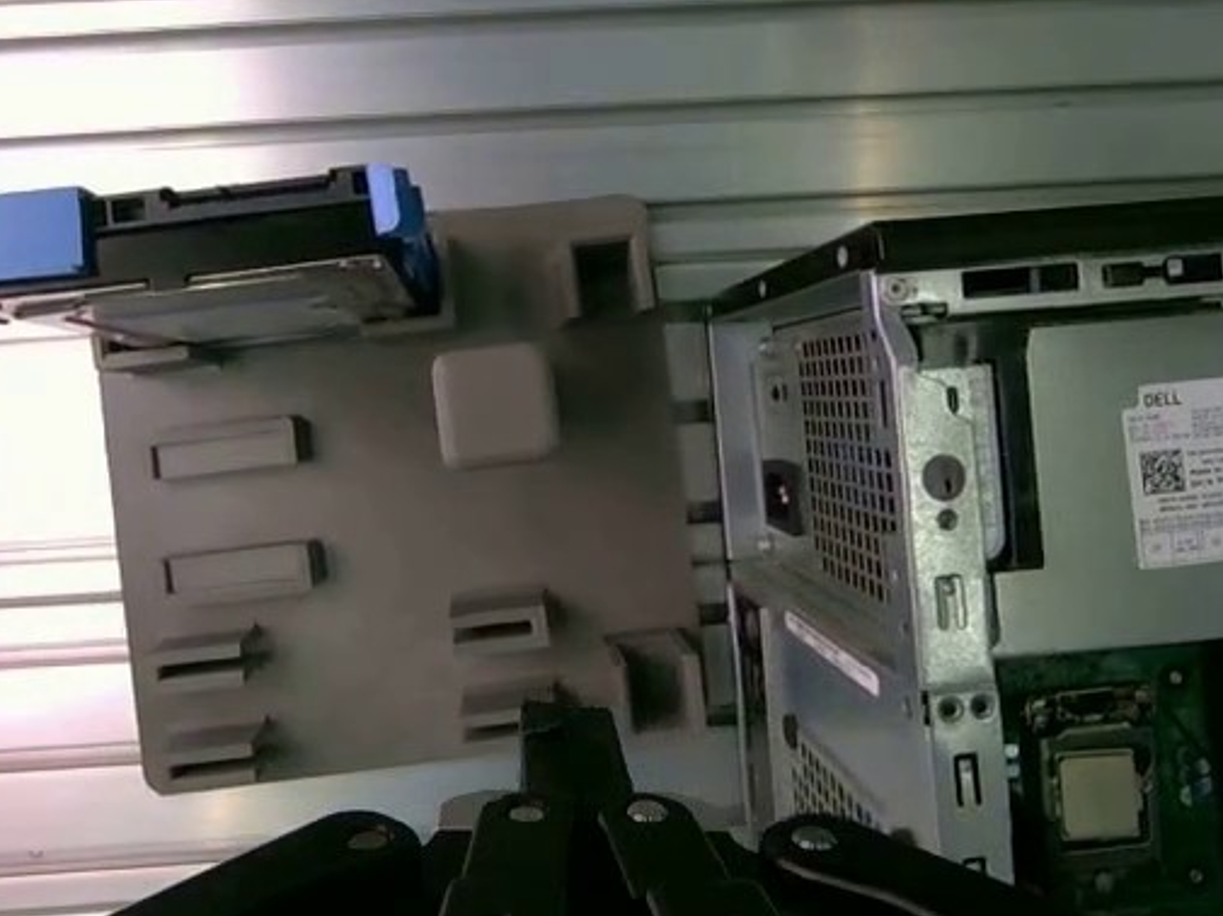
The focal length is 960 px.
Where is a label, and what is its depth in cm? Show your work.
Position in the image: (1202, 439)
Edge pixels: (1202, 380), (1218, 561)
Apparent size = sqrt((1218 - 1202)^2 + (561 - 380)^2) = 182 px
Real size ≈ 4.2 cm
Depth = focal length * real size / apparent size = 960 * 4.2 / 182 = 22.2 cm
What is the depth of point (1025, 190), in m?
0.384
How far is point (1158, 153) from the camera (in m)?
0.386
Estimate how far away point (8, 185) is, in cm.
37.4
